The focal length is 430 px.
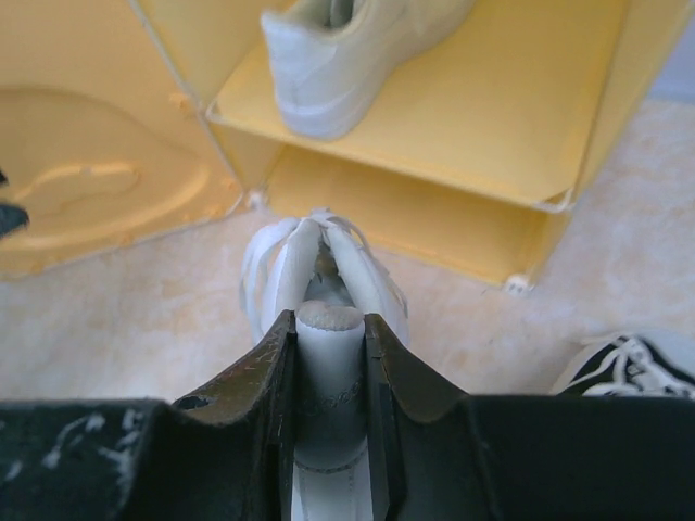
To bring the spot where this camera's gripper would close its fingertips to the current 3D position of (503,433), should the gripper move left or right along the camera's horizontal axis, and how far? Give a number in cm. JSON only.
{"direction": "right", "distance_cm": 1.8}

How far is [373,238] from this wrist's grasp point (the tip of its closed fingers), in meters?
0.372

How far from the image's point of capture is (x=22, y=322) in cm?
53.1

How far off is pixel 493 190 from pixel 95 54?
34.6 cm

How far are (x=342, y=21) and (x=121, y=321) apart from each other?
16.40 inches

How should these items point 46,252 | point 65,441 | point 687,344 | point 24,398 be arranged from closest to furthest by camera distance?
point 65,441 < point 687,344 < point 24,398 < point 46,252

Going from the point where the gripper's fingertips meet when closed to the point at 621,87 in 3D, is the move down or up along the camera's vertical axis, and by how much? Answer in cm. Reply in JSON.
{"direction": "up", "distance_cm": 12.9}

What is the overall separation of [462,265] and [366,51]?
0.818 feet

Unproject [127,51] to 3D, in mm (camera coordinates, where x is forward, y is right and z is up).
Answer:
(350, -183, 177)

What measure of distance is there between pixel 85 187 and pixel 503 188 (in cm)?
43.6

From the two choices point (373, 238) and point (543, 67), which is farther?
point (373, 238)

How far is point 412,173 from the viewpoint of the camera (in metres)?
0.364

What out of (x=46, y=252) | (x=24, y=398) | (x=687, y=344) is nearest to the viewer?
(x=687, y=344)

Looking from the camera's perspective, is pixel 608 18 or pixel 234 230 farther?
pixel 234 230

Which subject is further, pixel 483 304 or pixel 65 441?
pixel 483 304

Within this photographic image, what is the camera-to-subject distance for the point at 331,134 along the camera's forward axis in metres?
0.380

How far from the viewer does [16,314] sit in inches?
21.17

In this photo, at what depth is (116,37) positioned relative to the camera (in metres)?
0.340

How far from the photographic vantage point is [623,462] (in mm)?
31

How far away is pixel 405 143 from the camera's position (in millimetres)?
375

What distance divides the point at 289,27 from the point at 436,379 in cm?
29.2

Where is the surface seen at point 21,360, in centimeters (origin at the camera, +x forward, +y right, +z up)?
(50.7, -39.3, -11.7)

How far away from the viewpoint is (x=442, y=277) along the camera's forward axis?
484 millimetres

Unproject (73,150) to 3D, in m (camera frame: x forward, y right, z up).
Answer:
(0.427, -0.278, 0.115)

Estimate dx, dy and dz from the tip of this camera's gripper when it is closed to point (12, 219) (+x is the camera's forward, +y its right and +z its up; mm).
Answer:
(69, -170, 43)

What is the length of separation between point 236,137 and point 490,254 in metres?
0.316

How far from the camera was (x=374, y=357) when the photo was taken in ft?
0.356
